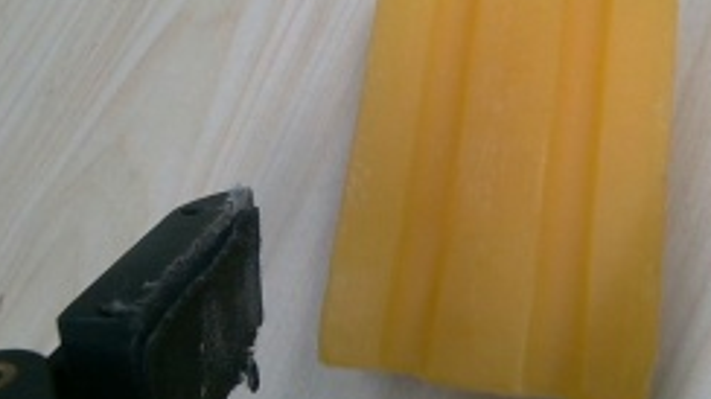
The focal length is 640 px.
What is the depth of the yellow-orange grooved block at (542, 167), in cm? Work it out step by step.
Real span ~ 6.8 cm
Edge pixels: (350, 155), (664, 176)
Span in the image = sqrt((664 - 350)**2 + (176 - 155)**2) = 315 px
Depth = focal length * real span / span in the image = 640 * 6.8 / 315 = 13.8 cm
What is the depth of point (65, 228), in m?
0.190
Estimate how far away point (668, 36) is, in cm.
13.7
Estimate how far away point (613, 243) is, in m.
0.129
